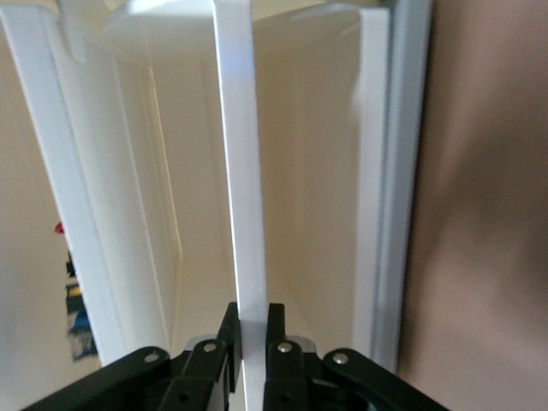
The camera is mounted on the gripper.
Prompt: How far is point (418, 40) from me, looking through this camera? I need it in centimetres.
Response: 14.7 cm

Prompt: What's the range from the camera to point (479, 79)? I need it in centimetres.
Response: 12.4 cm

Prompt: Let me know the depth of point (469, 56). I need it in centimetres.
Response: 12.8 cm

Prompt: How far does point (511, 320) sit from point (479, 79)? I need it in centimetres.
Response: 9.1 cm

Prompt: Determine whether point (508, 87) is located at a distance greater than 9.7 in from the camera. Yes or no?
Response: no

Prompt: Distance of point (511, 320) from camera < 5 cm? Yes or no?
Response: no

